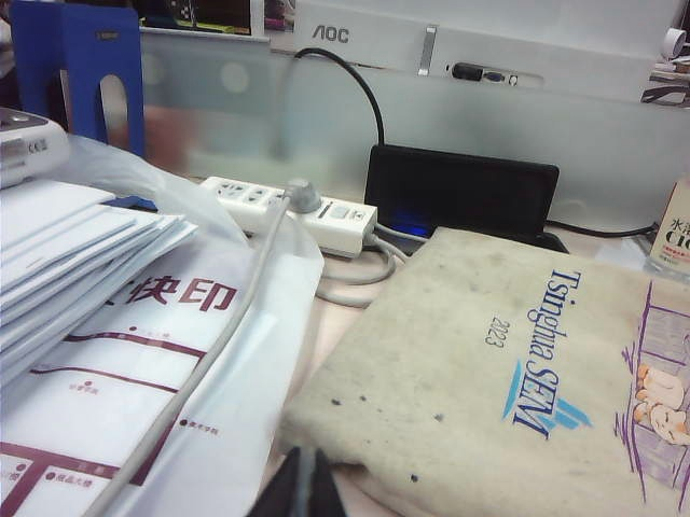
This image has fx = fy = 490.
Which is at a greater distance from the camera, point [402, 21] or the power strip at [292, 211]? Point [402, 21] is further.
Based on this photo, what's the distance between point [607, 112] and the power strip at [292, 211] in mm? Best guess: 401 millimetres.
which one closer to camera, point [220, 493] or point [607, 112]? Point [220, 493], I think.
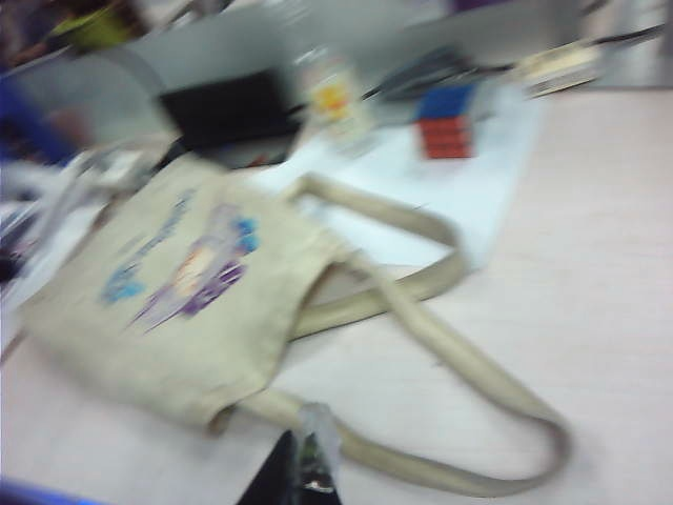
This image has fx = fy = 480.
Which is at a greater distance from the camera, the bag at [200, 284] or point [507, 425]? The bag at [200, 284] is further.
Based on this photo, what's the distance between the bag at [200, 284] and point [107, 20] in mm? Best guess: 793 millimetres.
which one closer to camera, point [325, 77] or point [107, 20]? Point [325, 77], I think.
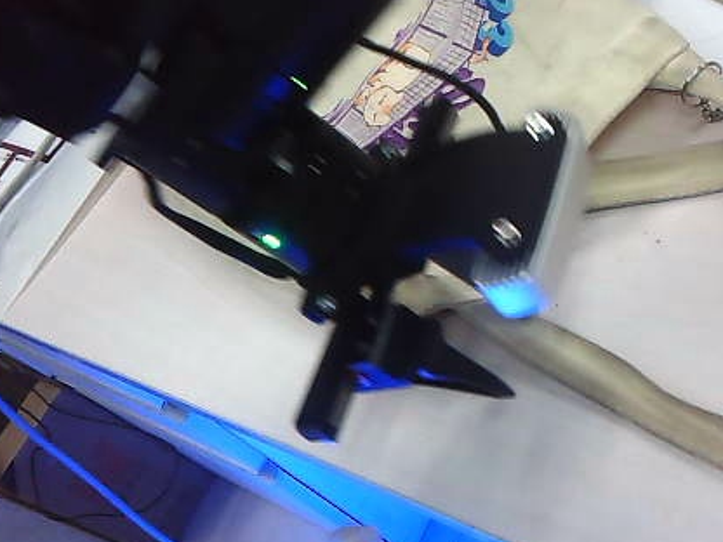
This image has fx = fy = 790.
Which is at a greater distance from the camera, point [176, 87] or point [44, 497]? Point [44, 497] is further.
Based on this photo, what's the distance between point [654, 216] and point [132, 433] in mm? Best guess: 1045 millimetres.
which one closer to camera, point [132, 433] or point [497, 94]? Point [497, 94], I think.
